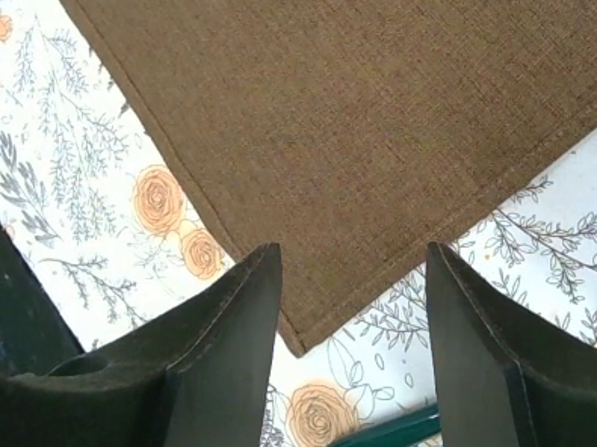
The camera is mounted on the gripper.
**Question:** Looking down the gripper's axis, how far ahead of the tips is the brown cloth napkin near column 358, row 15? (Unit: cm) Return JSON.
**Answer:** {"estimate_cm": 14.5}

